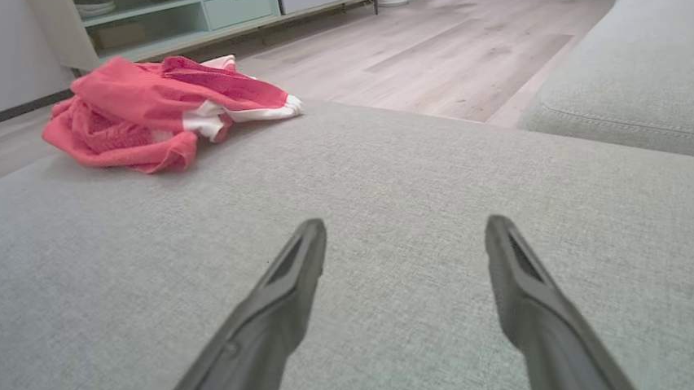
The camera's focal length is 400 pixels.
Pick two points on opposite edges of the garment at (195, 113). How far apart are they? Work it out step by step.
True size ~ 24.0 cm
Edge pixels: (50, 116), (299, 112)
Apparent size = sqrt((299 - 50)**2 + (116 - 112)**2) = 249 px
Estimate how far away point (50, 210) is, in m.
0.31
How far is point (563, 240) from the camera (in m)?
0.22
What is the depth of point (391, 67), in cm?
185.1
